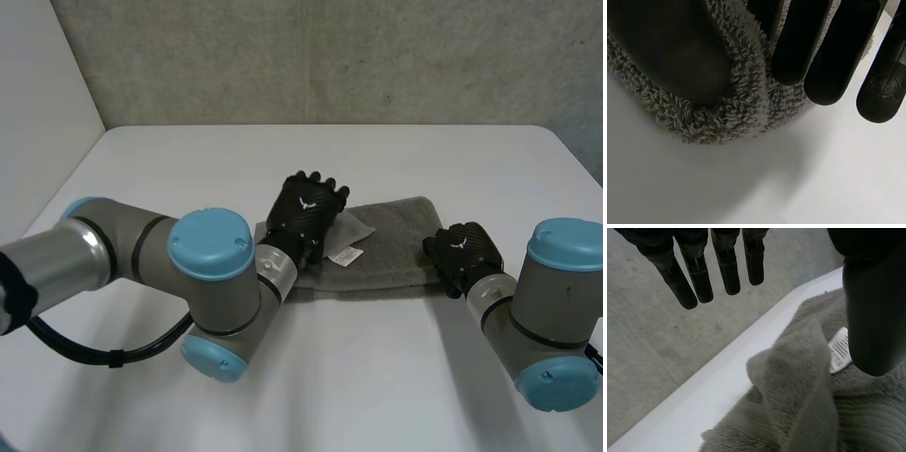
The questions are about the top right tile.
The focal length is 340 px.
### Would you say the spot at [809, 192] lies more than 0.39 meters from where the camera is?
no

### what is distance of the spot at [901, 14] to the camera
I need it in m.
0.113 meters

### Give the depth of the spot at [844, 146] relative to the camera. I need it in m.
0.212 meters

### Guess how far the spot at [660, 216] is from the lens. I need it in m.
0.111 meters

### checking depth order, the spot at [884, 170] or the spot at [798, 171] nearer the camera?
the spot at [798, 171]

